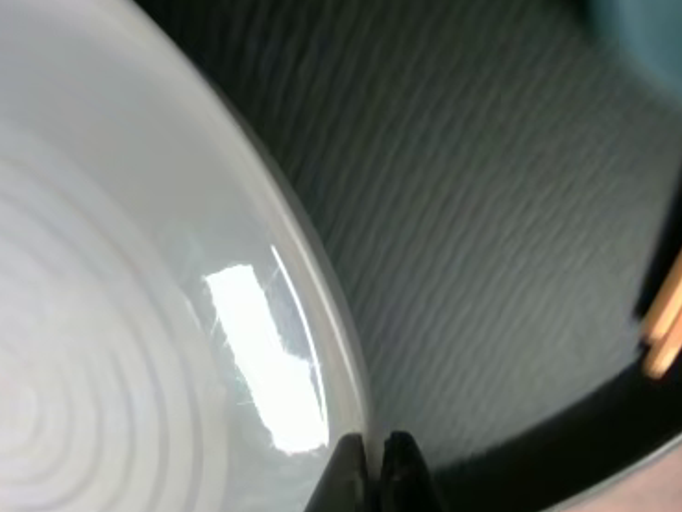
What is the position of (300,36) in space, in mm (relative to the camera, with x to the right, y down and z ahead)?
(-10, -54, 149)

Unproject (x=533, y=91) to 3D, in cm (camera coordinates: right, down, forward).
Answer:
(5.2, -4.4, 15.8)

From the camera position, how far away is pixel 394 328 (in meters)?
0.19

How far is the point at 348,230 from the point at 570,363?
92 millimetres

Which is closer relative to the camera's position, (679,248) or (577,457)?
(679,248)

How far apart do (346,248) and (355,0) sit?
67 millimetres

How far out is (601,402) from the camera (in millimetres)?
207

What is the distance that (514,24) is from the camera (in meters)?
0.15

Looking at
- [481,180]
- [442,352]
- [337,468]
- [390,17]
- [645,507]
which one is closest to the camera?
[337,468]

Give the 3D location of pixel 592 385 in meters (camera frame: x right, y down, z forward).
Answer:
(0.088, 0.045, 0.204)

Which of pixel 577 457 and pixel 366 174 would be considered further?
pixel 577 457

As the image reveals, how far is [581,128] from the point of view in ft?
0.54

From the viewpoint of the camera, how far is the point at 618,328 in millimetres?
194

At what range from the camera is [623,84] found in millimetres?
159

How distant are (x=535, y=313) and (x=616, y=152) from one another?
5.6 cm

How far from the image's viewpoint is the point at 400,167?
165 millimetres

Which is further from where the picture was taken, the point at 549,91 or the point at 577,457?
the point at 577,457

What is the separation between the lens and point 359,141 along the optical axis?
0.16 meters

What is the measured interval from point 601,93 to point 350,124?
7.0 cm

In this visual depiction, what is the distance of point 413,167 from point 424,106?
1.7 centimetres

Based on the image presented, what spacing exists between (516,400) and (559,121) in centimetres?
9.7

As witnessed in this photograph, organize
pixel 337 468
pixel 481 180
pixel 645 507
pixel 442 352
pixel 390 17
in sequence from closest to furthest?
1. pixel 337 468
2. pixel 390 17
3. pixel 481 180
4. pixel 442 352
5. pixel 645 507

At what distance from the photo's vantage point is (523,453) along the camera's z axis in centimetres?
21.3
